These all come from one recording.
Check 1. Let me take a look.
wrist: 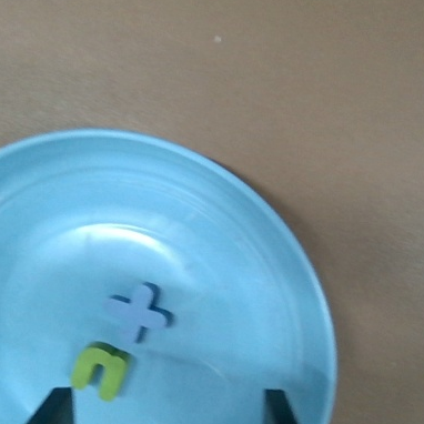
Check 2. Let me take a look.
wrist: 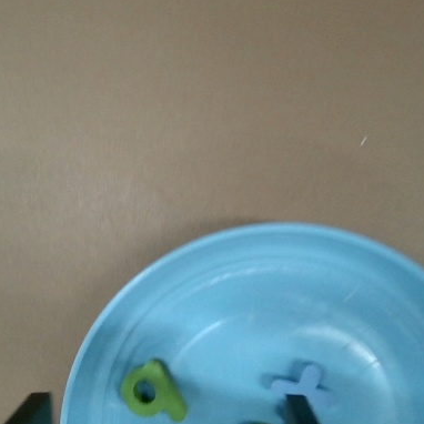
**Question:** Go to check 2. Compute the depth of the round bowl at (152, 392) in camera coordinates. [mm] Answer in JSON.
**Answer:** {"value_mm": 213}

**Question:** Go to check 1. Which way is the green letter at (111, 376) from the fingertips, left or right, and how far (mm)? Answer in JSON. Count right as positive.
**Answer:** {"right_mm": -29}

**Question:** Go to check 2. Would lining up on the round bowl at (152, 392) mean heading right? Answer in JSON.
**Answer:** {"value": false}

